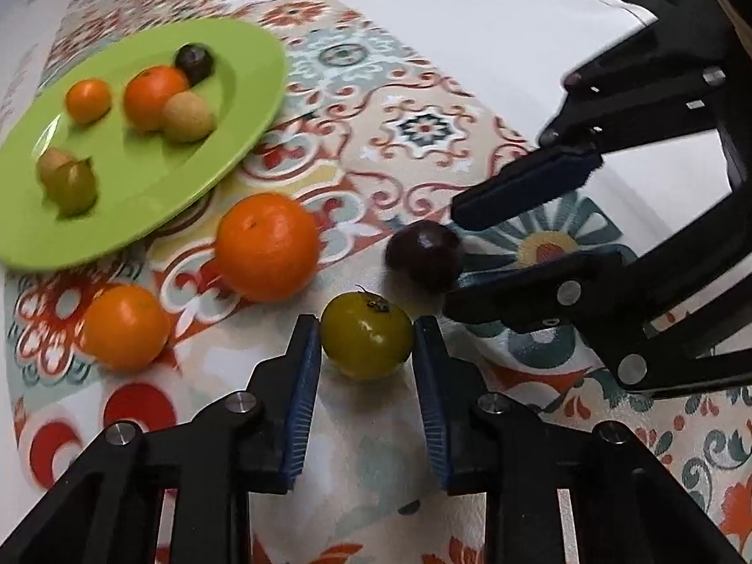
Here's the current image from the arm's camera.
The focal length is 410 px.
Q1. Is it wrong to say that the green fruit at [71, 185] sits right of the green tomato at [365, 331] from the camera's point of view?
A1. Yes.

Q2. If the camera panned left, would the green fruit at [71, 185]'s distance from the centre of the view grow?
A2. No.

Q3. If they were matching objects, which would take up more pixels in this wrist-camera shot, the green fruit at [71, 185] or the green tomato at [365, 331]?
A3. The green tomato.

